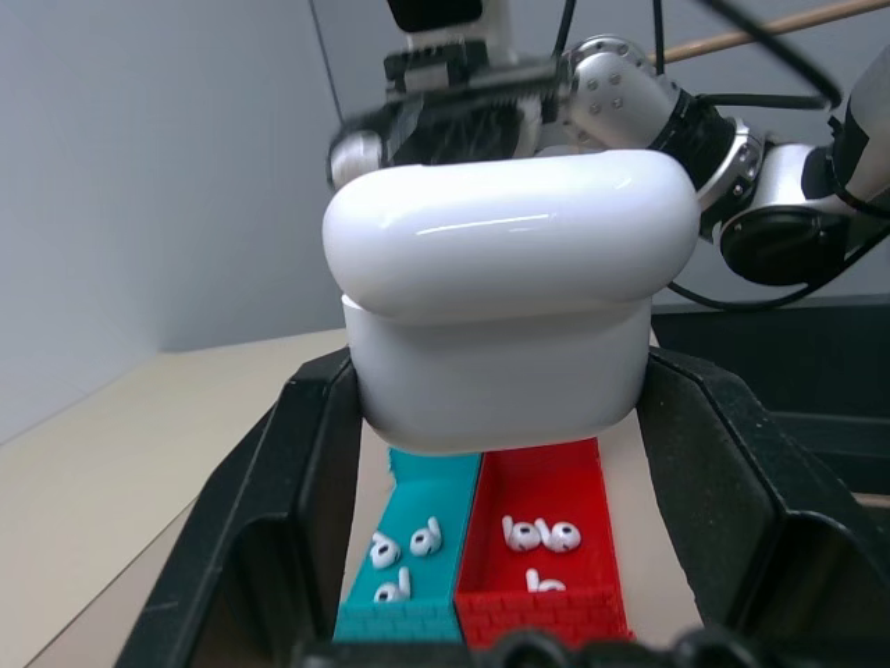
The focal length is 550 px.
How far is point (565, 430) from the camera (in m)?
0.091
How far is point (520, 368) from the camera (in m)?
0.088
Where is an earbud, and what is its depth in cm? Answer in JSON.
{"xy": [427, 539], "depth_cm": 30.9}
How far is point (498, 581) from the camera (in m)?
0.279
